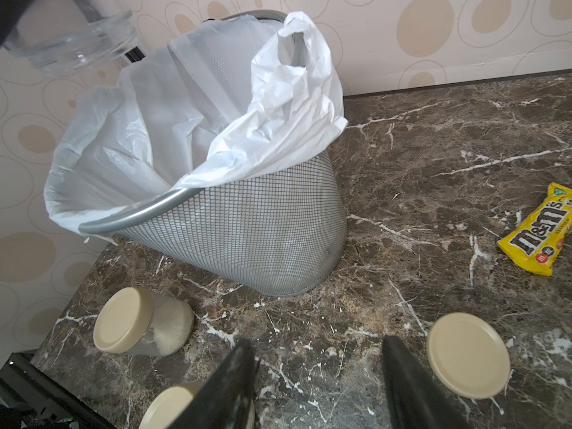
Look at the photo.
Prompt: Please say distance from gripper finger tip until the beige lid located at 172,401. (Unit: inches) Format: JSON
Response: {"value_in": 10.5}

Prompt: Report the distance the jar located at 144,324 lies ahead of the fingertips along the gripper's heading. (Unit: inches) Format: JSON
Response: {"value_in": 6.8}

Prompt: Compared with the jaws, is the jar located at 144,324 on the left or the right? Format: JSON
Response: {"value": "left"}

